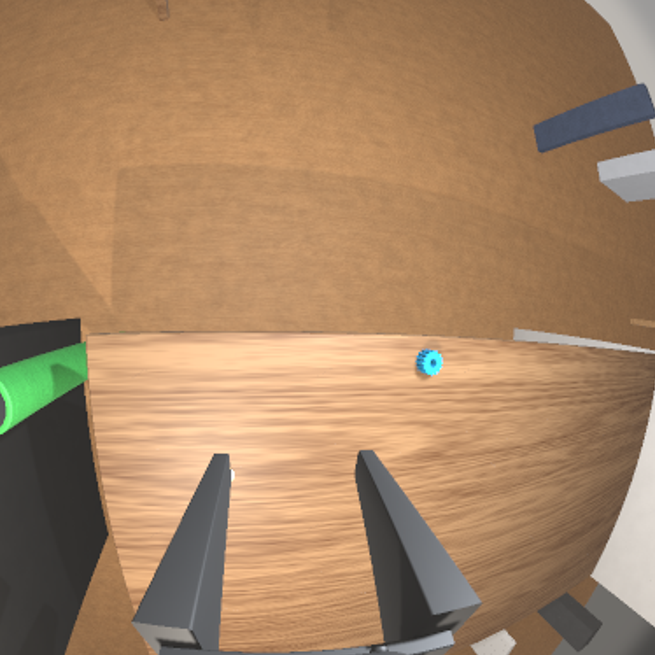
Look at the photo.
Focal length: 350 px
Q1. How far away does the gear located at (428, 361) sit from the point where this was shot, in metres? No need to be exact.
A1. The camera is 0.49 m from the gear located at (428, 361).

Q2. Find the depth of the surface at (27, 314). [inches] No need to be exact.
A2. Roughly 37 in.

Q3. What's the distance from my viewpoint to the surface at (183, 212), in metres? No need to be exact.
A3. 1.11 m from the camera.

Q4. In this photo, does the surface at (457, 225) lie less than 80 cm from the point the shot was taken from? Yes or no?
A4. No

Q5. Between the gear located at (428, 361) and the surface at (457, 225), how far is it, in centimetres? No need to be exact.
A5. Roughly 119 cm.

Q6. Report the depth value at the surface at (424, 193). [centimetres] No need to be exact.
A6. Somewhere near 140 cm.

